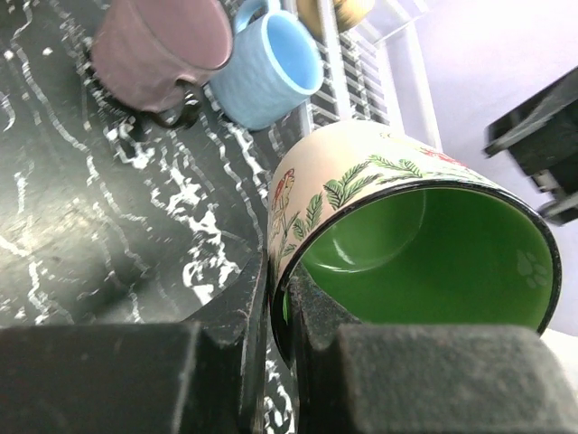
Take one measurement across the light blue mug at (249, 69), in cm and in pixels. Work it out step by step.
Physical span ≈ 12.4 cm
Endpoints: (214, 96), (305, 28)
Span in the image = sqrt((305 - 214)^2 + (96 - 28)^2) = 114 px
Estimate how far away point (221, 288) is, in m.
0.336
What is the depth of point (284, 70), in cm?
42.0
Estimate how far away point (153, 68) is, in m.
0.257
